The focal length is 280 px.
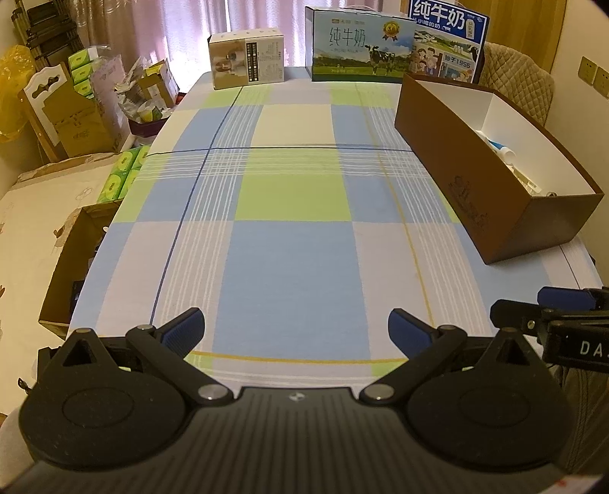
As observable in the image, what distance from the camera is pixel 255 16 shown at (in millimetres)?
1178

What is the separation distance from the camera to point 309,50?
2.002 feet

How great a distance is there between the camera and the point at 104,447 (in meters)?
0.035

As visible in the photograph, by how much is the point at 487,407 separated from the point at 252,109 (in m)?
0.605

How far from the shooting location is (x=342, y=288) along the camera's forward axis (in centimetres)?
28.9

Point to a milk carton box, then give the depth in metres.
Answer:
(357, 49), 0.583 metres

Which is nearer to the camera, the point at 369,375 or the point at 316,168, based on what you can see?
the point at 369,375

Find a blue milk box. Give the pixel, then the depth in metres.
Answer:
[447,42], 0.545 metres

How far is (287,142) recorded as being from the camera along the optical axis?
464 millimetres

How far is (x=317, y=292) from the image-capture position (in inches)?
11.25

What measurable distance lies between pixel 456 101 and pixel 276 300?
52.2 centimetres

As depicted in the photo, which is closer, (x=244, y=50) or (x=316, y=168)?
(x=316, y=168)

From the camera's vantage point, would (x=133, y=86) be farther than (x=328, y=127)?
Yes

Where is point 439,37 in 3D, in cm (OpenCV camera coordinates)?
(38.4, -55.7, 54.7)

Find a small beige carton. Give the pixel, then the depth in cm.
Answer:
[246, 59], 57.2 cm

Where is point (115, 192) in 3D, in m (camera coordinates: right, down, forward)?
(-0.497, -0.135, 0.655)

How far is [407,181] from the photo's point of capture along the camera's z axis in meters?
0.402

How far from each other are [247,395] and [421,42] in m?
0.869

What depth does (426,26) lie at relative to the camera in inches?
21.34

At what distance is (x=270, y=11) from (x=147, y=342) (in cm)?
168.2
